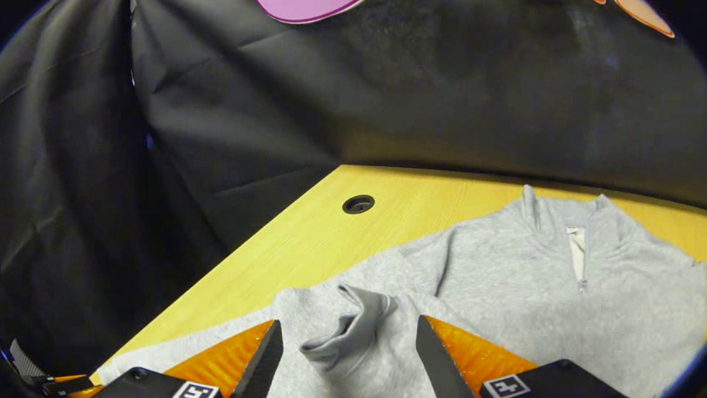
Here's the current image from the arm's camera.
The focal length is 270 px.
Camera-to-point (299, 284) range? Give it in cm. Round it. Reply in plain English.
Answer:
Around 30 cm.
Camera-to-point (374, 257) range? Give it in cm. Round it. Reply in plain English.
Answer:
Around 30 cm.
Camera-to-point (533, 261) range? Give it in cm. Round it. Reply in plain English.
Answer:
Around 22 cm.
Camera-to-point (453, 157) range? Give it in cm. Round it. Reply in plain English.
Answer:
Around 40 cm.
